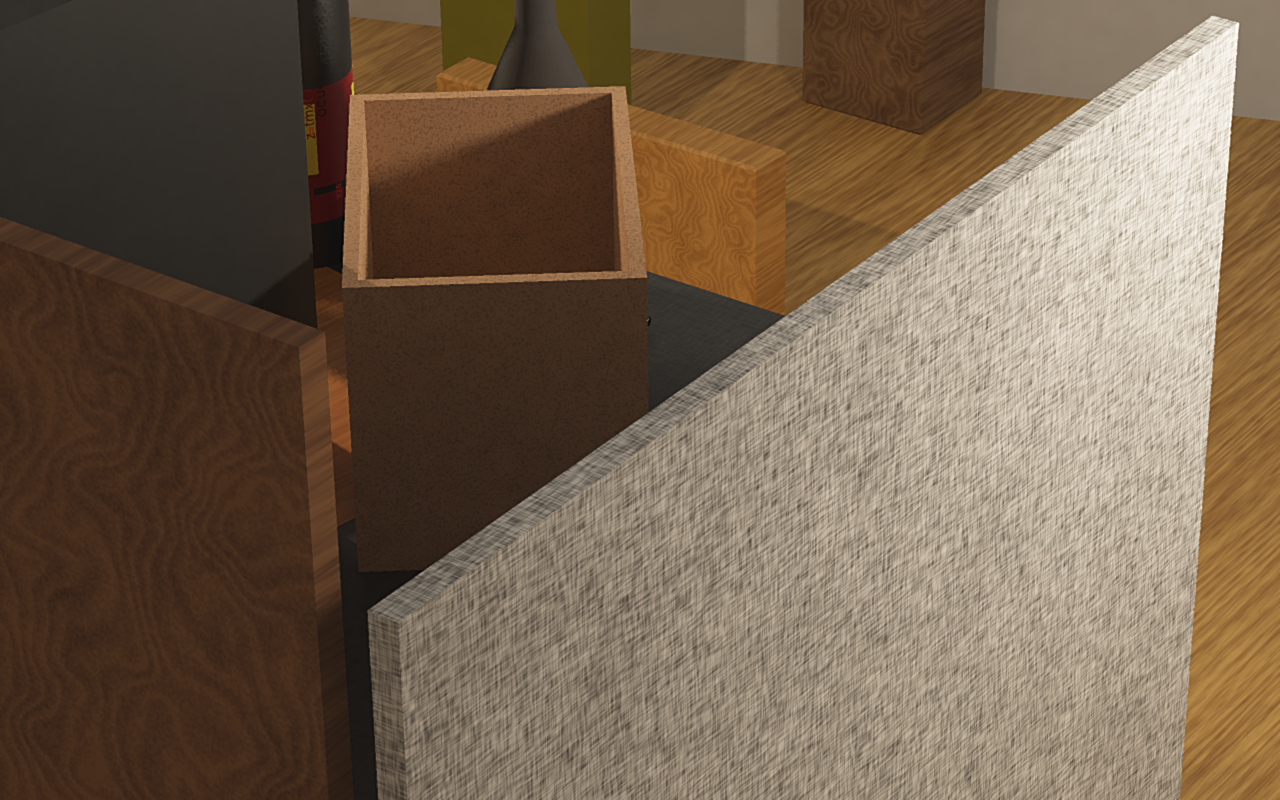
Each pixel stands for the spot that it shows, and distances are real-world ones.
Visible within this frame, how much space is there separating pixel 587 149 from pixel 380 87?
7.808 feet

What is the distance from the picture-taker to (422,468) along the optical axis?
8.078 ft

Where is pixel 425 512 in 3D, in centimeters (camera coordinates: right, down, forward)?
(-14.6, 7.6, 247.9)

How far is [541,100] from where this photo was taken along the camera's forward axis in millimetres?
2650

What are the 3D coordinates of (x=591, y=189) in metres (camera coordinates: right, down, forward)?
(-0.036, -0.155, 2.688)

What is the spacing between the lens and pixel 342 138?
2.854 metres

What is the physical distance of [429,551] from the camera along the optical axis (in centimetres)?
249.5

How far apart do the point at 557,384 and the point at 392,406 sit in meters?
0.111

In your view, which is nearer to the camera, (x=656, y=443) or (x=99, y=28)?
(x=656, y=443)

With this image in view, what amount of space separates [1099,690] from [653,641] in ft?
2.094

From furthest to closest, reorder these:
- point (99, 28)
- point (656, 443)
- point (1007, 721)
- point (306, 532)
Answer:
1. point (1007, 721)
2. point (99, 28)
3. point (656, 443)
4. point (306, 532)

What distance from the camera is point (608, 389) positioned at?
2439mm

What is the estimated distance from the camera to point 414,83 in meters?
5.027

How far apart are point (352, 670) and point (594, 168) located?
1.556 feet

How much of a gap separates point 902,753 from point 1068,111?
2661 mm

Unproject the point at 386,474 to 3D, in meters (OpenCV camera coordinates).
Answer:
(-0.171, 0.050, 2.463)

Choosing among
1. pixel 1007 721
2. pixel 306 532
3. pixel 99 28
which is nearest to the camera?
pixel 306 532

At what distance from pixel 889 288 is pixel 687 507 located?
215 mm

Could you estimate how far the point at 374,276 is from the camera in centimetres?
271.4

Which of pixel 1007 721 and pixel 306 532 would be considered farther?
pixel 1007 721

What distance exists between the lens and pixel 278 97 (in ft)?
7.775

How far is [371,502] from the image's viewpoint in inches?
97.37
